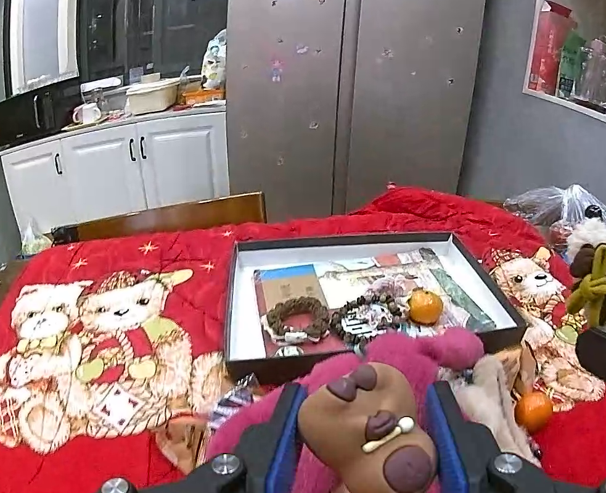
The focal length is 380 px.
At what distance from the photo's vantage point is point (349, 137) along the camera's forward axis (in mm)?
1332

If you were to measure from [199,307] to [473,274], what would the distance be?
0.35 m

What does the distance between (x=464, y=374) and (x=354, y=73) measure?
1.18 meters

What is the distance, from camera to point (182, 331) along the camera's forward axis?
0.41 metres

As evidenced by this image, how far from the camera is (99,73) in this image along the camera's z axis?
186.3 cm

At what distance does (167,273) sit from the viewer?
514 mm

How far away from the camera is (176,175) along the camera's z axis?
1753 mm

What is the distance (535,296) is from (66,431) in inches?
22.77

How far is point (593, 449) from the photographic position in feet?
0.78

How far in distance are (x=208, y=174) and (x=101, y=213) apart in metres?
0.62

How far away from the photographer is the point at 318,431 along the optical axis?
0.09 metres

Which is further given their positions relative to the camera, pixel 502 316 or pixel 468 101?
pixel 468 101

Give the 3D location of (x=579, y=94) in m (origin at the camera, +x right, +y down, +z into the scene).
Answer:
(0.769, -0.480, 0.827)

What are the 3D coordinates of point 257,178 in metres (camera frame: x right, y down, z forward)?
(-0.170, -0.254, 1.390)

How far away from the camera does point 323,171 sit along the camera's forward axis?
1.39 meters

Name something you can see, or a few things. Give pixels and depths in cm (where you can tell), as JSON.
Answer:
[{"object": "bracelet", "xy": [298, 316]}, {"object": "open box", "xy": [482, 290], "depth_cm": 43.5}, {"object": "orange", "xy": [425, 306], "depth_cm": 39.2}]

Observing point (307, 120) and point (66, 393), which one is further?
point (307, 120)

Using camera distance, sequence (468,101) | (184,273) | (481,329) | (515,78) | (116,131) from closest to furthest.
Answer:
(481,329)
(184,273)
(515,78)
(468,101)
(116,131)
